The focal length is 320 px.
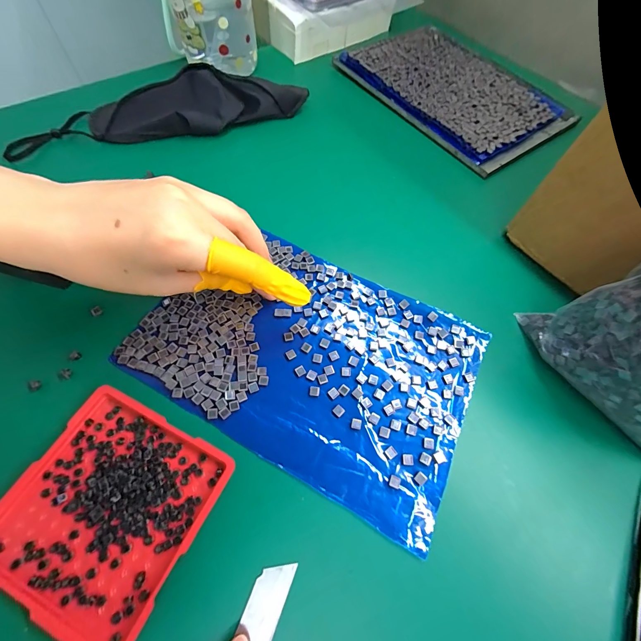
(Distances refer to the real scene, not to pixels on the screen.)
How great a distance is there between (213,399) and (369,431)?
4.05 inches

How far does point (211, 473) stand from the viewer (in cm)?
18.7

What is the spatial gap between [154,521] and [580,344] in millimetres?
271

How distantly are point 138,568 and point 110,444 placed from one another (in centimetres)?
6.8

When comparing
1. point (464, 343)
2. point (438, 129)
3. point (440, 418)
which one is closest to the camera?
point (440, 418)

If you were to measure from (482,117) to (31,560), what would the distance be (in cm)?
51.5

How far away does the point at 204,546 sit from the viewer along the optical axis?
17.4 centimetres

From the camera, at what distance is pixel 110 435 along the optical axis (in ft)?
0.634

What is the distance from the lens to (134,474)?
181 millimetres

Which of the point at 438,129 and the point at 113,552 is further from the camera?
the point at 438,129

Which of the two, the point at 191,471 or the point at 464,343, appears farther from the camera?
the point at 464,343

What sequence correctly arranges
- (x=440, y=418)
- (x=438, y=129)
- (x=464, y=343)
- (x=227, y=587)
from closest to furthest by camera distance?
(x=227, y=587)
(x=440, y=418)
(x=464, y=343)
(x=438, y=129)

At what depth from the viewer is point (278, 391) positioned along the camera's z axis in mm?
213

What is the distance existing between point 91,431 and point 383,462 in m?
0.180

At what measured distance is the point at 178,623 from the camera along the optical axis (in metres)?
0.159

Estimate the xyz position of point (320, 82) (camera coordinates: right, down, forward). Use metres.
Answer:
(0.000, -0.315, 0.420)

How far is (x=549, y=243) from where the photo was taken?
252mm

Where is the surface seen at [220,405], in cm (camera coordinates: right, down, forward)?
(-6.4, 5.5, 20.3)

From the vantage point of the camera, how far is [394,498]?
0.188m

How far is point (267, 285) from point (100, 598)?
0.180 m

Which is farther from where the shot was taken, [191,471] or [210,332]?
[210,332]

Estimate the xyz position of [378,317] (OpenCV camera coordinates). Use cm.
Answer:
(4.4, -0.2, 24.1)

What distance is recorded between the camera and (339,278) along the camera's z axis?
0.253 meters
